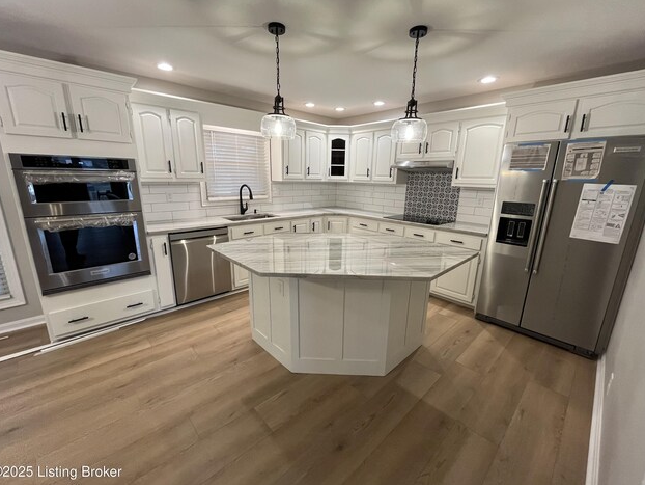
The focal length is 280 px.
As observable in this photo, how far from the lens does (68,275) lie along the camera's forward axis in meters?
2.42

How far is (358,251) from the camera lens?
2113 mm

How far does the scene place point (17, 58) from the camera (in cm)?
203

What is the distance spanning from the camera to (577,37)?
6.56 feet

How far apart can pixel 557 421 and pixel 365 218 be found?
115 inches

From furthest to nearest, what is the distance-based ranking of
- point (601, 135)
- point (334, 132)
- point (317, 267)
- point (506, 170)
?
point (334, 132), point (506, 170), point (601, 135), point (317, 267)

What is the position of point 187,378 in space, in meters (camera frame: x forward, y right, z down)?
(2.09, -1.03, 1.03)

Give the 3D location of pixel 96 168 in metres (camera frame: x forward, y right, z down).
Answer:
(2.41, -1.96, -0.64)

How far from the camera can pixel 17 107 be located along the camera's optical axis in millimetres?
2080

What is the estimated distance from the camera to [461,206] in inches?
143

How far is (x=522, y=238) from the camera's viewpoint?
8.66ft

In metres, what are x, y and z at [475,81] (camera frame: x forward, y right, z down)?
(2.96, 1.63, -1.71)

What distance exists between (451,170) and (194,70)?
10.5ft

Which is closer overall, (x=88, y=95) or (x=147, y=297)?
(x=88, y=95)

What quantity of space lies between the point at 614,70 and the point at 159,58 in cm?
410

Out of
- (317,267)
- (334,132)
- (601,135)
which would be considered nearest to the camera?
(317,267)

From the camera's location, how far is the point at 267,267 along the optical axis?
1701mm

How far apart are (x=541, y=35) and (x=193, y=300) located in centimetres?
395

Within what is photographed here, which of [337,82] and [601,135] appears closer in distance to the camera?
[601,135]

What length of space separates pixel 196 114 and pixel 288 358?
285cm

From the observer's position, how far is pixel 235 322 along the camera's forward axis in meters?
2.89

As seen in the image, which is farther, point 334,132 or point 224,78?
point 334,132

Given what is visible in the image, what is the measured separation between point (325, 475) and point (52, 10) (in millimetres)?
3247
